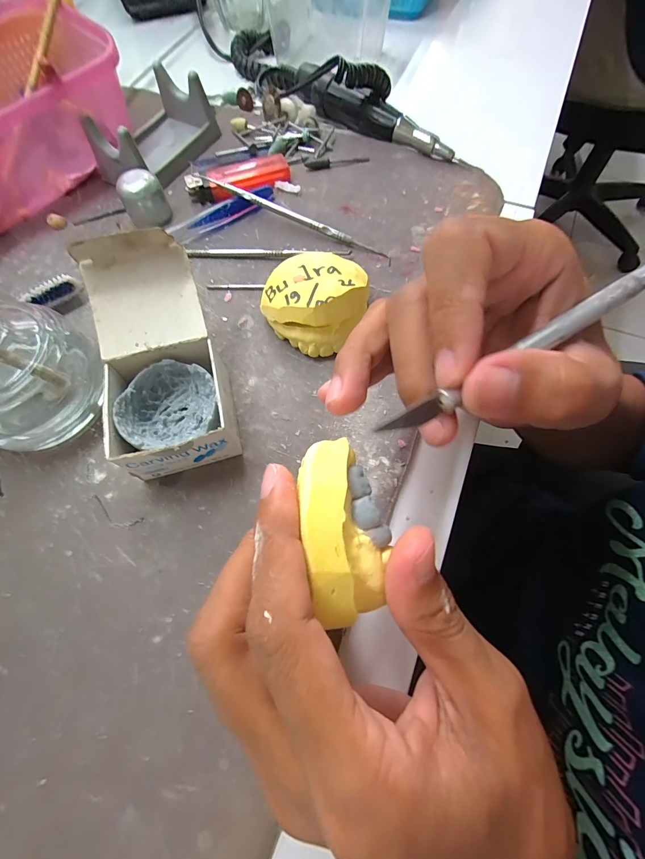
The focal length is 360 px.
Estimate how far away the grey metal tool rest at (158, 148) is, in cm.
27.5
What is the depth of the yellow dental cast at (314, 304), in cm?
21.2
